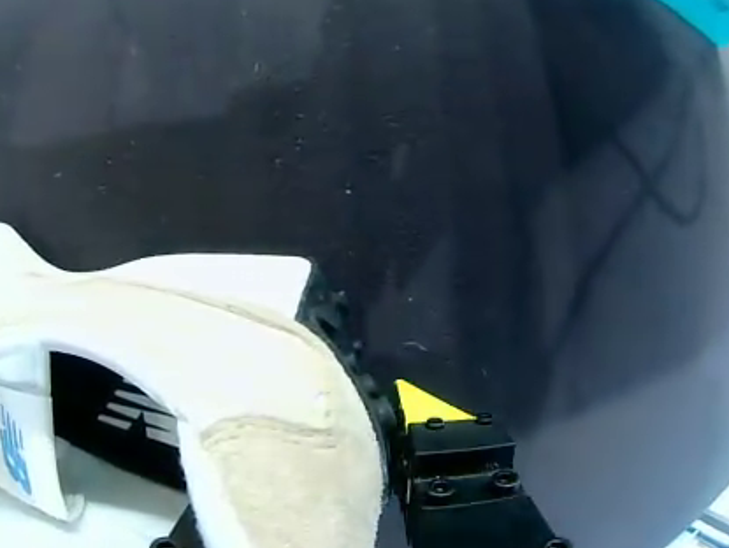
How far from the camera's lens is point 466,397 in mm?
170

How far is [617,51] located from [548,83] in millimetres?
94

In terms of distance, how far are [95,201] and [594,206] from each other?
259mm

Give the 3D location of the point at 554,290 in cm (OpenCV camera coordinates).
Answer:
(10.0, 1.0, 17.8)

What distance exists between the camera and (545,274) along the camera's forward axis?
0.176 meters

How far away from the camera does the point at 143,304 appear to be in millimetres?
67

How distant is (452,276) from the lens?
0.165m

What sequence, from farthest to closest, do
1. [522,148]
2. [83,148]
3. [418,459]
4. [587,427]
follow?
[587,427] → [522,148] → [83,148] → [418,459]

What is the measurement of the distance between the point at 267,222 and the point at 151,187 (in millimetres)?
55

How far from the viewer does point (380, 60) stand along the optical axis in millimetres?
153

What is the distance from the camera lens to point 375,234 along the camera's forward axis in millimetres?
157

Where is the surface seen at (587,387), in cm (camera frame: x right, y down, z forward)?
(13.5, 7.1, 18.8)

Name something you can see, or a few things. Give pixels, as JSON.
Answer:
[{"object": "shoe", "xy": [41, 345]}]

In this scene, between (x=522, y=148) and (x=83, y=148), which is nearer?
(x=83, y=148)

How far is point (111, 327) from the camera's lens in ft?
0.202

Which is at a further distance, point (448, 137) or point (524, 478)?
point (524, 478)

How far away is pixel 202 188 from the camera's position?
0.465 ft

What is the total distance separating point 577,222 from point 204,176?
0.189m
